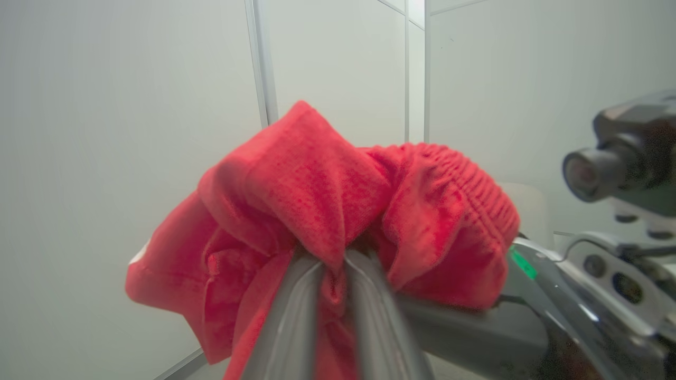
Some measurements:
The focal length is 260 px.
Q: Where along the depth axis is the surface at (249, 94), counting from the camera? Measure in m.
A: The surface at (249, 94) sits about 0.742 meters away.
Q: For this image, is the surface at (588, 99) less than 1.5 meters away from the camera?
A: Yes.
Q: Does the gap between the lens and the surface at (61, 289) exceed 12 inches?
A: Yes.
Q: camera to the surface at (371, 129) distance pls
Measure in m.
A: It's 1.270 meters away.
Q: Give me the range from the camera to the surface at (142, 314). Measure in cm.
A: Its depth is about 57.8 centimeters.
